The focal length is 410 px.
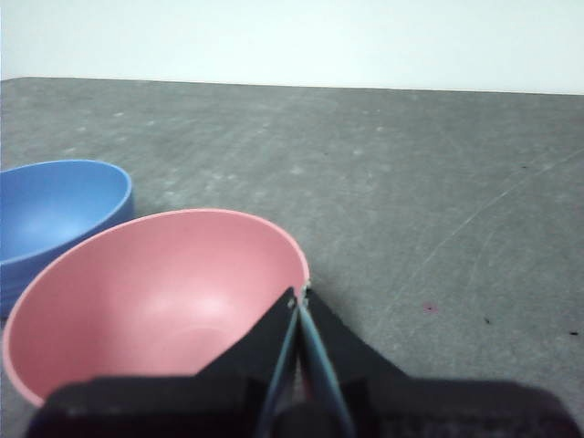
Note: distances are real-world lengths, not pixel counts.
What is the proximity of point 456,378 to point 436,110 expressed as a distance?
18.75 inches

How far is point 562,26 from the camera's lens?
627 mm

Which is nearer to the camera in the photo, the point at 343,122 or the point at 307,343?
the point at 307,343

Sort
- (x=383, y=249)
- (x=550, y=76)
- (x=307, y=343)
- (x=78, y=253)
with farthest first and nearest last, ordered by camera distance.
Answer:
(x=550, y=76), (x=383, y=249), (x=78, y=253), (x=307, y=343)

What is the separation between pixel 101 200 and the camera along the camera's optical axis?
357mm

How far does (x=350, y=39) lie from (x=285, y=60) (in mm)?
128

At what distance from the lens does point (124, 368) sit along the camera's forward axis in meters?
0.21

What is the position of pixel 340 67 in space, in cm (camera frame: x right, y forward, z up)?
(7.5, 75.0, 27.3)

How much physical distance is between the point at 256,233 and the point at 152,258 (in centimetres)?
6.5

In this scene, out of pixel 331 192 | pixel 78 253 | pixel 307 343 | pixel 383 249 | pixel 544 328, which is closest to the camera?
pixel 307 343

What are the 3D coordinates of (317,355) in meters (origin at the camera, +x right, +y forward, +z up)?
(0.004, 0.094, -0.032)

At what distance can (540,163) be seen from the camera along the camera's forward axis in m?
0.46

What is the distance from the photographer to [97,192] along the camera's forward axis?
0.36 metres

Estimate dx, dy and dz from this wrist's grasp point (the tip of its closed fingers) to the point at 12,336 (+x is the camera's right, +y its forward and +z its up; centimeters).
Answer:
(-11.2, 3.7, -1.6)

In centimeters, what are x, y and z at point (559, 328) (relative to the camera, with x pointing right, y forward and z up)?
(16.9, 26.9, -7.2)

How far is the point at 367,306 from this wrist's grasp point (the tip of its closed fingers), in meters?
0.18

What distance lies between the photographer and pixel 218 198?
17.10 inches

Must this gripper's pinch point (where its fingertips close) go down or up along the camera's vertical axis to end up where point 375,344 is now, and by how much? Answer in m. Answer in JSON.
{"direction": "down", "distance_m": 0.052}

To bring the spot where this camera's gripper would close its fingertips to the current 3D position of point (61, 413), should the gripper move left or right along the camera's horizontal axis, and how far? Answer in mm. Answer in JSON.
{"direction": "left", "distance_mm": 31}

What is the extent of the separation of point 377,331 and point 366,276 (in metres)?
0.06

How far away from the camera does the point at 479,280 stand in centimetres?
31.0

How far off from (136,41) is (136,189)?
51.3 centimetres

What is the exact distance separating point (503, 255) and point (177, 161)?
37.8 centimetres

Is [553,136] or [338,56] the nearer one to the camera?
[553,136]

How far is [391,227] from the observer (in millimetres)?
372

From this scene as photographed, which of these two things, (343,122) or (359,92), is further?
(359,92)

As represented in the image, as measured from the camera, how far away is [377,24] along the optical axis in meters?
0.70
